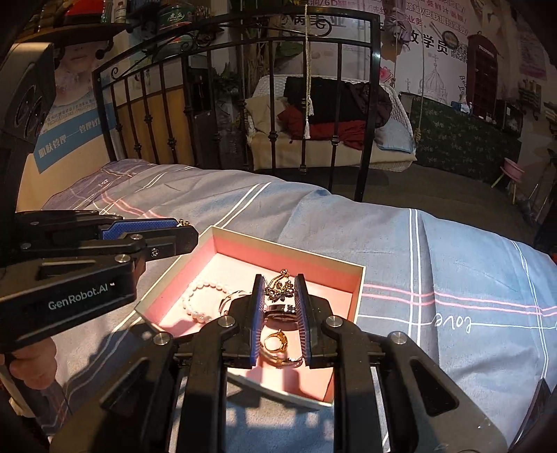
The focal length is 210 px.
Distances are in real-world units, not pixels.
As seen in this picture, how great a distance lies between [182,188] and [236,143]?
163.5 cm

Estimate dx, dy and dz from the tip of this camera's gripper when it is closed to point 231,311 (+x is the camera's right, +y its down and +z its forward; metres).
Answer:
(-0.021, 0.002, -0.041)

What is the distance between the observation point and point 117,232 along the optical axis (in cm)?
10.5

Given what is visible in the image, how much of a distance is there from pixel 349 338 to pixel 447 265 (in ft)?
0.954

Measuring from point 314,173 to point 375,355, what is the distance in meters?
1.264

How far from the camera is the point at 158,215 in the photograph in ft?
1.143

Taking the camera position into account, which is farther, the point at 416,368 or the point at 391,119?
the point at 391,119

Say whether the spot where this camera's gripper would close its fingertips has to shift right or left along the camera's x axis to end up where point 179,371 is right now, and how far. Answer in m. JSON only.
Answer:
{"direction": "left", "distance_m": 0.037}

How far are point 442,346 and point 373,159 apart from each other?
1.172 m

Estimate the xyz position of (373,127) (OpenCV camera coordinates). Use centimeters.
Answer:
(33.0, -34.0, 63.4)

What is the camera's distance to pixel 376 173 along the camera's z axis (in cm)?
166.1

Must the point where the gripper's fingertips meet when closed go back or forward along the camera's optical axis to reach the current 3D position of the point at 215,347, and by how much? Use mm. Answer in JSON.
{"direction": "back", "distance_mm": 66}

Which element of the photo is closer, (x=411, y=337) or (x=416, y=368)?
(x=416, y=368)

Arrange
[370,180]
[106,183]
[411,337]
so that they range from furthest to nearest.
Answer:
[370,180]
[106,183]
[411,337]

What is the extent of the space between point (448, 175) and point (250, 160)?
2027 millimetres

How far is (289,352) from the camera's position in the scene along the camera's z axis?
0.598 ft

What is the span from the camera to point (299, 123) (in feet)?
3.876

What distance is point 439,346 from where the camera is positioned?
152mm

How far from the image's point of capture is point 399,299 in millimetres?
223

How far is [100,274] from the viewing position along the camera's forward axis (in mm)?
52

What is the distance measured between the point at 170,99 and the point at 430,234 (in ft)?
3.119

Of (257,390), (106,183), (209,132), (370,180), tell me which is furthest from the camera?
(370,180)

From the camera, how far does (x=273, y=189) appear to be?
0.411 meters

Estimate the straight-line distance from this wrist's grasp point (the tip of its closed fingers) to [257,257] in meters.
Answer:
0.142

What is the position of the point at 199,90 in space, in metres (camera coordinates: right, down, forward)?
(-0.483, -0.834, 1.069)

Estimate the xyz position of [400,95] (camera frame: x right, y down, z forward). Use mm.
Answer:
(1268, -1344, 1648)

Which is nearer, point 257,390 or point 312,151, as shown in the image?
point 257,390
